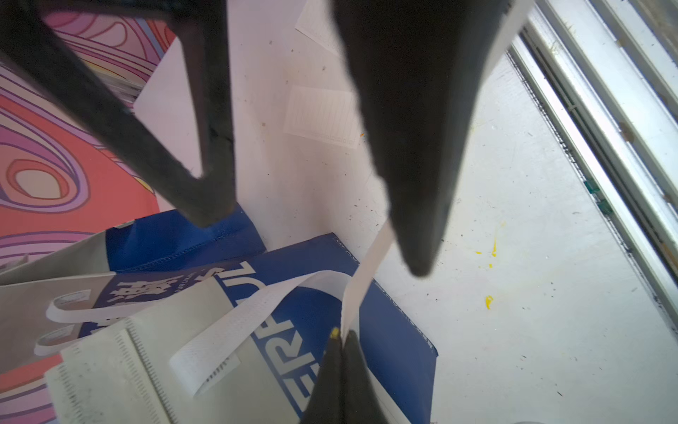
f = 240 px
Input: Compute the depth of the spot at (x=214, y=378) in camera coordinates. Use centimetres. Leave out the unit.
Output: 15.1
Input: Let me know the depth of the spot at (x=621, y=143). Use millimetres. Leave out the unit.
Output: 212
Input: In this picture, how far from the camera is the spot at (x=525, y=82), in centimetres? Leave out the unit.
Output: 24.4
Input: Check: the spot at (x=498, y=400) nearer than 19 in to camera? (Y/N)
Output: Y.
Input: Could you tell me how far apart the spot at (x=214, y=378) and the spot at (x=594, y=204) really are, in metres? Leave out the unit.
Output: 0.342
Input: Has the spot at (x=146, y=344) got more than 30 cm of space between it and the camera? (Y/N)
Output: N.
